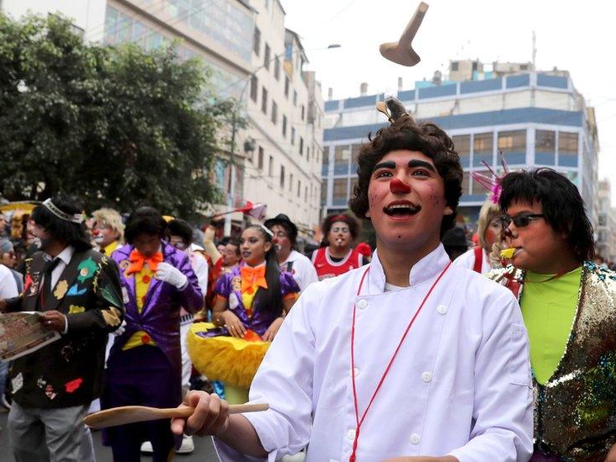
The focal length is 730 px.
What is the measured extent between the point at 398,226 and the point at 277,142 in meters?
38.5

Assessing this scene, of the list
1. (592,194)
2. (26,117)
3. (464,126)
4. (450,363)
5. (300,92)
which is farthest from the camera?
(592,194)

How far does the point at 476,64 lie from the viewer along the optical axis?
76.9 meters

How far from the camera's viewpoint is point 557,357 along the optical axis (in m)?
2.84

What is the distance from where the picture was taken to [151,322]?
5382mm

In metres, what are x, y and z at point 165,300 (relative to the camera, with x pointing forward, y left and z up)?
(5.49, 1.07, -0.52)

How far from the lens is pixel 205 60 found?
102 ft

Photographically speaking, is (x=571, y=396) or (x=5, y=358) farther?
(x=5, y=358)

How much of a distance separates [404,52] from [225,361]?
140 inches

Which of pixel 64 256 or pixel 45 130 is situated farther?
pixel 45 130

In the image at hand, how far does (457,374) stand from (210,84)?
70.6 ft

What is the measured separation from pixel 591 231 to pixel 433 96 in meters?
66.1

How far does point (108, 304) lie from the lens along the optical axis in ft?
15.2

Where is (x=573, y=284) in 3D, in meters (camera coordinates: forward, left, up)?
(3.01, -1.11, -0.22)

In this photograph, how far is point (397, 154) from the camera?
2222mm

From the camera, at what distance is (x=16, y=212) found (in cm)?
1321

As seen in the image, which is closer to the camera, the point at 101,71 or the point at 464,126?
the point at 101,71

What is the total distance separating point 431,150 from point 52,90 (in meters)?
17.5

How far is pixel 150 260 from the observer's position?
218 inches

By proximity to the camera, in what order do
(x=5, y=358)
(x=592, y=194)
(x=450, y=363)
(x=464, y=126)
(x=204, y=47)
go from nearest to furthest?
(x=450, y=363), (x=5, y=358), (x=204, y=47), (x=464, y=126), (x=592, y=194)

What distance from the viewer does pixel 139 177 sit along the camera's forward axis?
19493mm

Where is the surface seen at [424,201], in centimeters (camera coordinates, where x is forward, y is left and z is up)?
(213, -34, 9)

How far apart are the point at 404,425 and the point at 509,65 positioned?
8027cm
